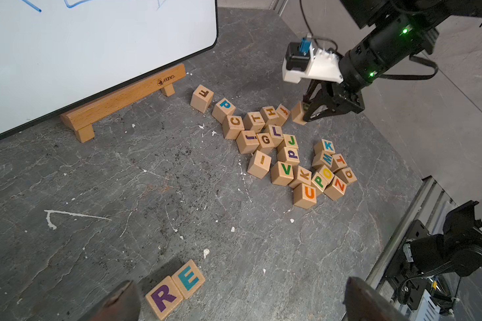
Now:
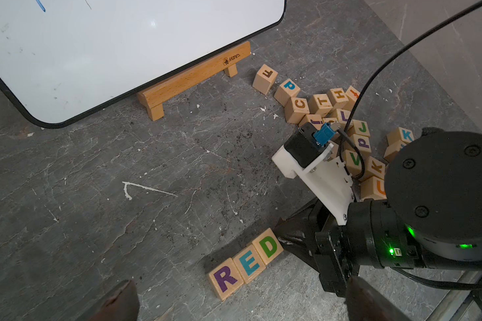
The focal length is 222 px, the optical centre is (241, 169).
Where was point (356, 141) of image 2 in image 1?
[286, 152]
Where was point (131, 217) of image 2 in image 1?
[56, 248]
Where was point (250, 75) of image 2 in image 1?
[188, 94]
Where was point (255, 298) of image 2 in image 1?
[197, 312]
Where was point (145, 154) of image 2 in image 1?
[72, 178]
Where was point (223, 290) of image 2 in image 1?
[162, 310]
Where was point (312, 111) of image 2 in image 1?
[246, 128]
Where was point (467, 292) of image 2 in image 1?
[381, 274]
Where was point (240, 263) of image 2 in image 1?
[179, 279]
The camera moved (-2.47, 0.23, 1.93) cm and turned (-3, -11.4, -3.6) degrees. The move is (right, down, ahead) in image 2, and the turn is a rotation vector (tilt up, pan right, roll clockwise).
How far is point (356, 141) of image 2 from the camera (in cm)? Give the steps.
In image 1: (286, 152)
Lens distortion: small
With the camera's turn undone = (286, 152) rotated by (3, 11.4, 3.6) degrees = (336, 143)
Disparity in x = 336 - 356 = -20 px
Pixels from centre = 336 - 241 = 95 px
Depth = (focal length · move right - pixels from centre · move ahead) / disparity = (222 · (-2.47) - 95 · 1.93) / (-20) = (-548.34 - 183.35) / (-20) = -731.69 / (-20) = 36.6 cm
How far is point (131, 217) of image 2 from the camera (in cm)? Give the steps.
In image 1: (56, 248)
Lens distortion: small
With the camera's turn undone = (56, 248) rotated by (3, 11.4, 3.6) degrees = (119, 217)
Disparity in x = 119 - 131 = -12 px
Pixels from centre = 119 - 241 = -122 px
Depth = (focal length · move right - pixels from centre · move ahead) / disparity = (222 · (-2.47) - (-122) · 1.93) / (-12) = (-548.34 - (-235.46)) / (-12) = -312.88 / (-12) = 26.1 cm
